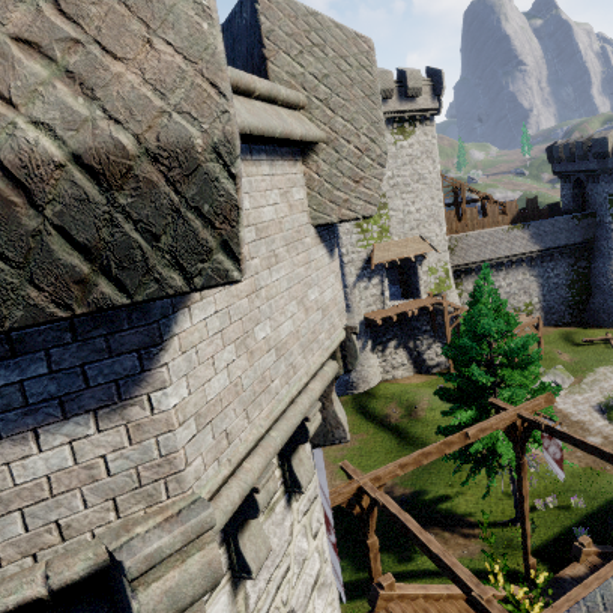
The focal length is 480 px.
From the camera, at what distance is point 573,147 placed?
42.8 m

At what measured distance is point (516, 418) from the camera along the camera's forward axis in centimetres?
1616

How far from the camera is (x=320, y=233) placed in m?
4.93

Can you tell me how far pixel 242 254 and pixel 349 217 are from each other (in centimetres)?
283

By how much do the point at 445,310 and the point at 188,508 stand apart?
3550 cm

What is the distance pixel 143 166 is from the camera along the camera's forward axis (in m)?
1.80

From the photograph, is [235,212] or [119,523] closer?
[235,212]

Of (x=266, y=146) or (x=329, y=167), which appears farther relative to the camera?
(x=329, y=167)

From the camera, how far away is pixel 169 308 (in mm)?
2700

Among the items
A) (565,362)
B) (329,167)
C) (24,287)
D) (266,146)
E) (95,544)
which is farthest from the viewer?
(565,362)

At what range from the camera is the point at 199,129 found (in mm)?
1821

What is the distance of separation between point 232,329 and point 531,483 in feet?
80.1

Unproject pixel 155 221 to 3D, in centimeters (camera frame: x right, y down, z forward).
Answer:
(-59, -35, 193)

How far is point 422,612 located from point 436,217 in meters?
29.1

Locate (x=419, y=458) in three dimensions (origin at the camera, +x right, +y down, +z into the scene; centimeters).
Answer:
(348, 453, 1480)

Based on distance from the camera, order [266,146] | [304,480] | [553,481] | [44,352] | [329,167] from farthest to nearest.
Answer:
[553,481] > [304,480] > [329,167] > [266,146] > [44,352]

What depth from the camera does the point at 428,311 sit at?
3792 cm

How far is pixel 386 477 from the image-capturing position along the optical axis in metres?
14.3

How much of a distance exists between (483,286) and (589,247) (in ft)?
101

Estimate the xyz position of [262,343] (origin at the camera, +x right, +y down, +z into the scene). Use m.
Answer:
(-0.32, 0.26, 3.67)

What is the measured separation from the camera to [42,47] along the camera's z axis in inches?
62.5

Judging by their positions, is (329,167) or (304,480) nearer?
(329,167)

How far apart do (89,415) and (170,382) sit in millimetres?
406
